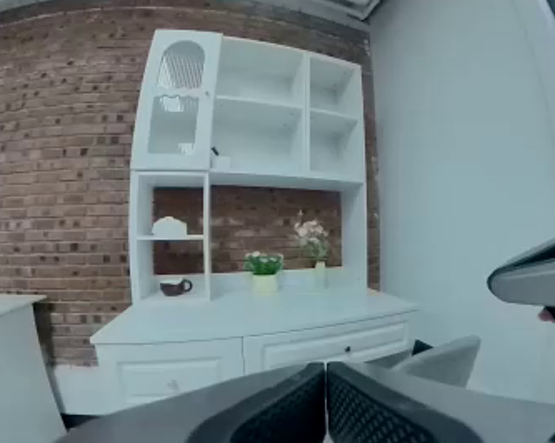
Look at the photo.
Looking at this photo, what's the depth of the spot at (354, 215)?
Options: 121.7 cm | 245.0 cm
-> 121.7 cm
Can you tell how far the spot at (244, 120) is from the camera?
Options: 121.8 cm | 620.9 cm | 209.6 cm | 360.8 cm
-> 121.8 cm
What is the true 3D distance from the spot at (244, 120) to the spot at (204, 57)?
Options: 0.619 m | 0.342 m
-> 0.342 m
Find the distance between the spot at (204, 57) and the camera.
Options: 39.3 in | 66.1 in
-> 39.3 in
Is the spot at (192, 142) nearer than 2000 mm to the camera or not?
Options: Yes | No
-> Yes
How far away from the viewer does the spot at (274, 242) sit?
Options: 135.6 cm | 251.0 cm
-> 135.6 cm
